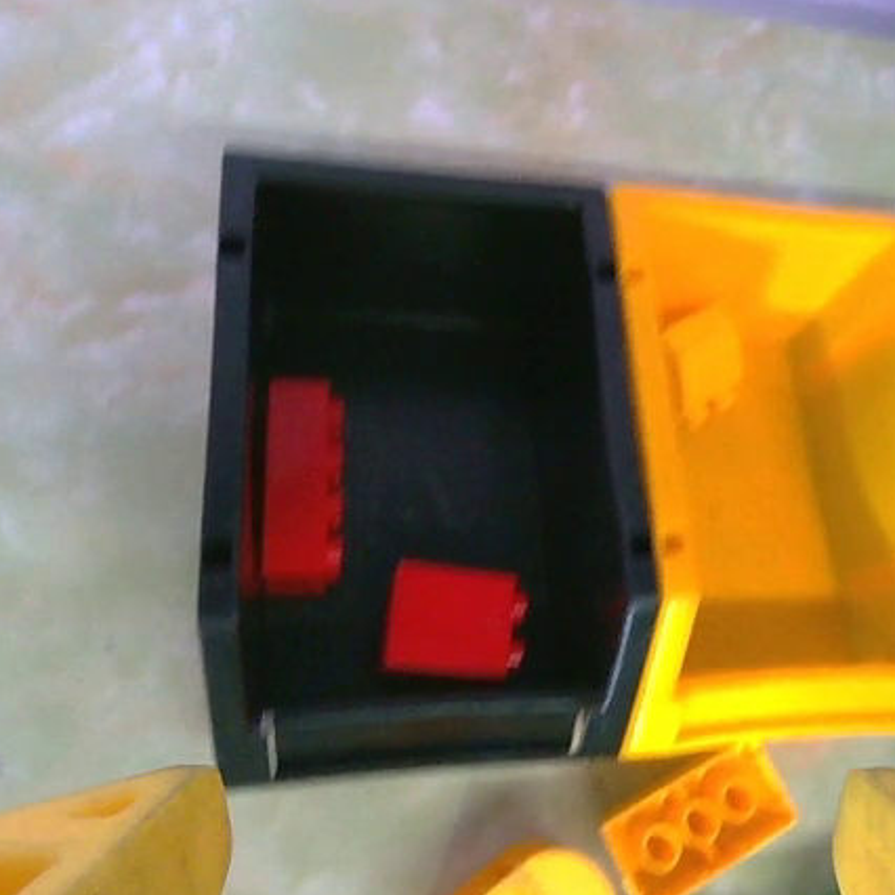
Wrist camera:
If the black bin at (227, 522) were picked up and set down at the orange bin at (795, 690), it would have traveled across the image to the right.
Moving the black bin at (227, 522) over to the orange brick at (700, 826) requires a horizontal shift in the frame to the right.
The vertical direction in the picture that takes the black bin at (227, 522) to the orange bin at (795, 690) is down.
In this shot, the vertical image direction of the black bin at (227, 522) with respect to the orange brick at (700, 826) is up.
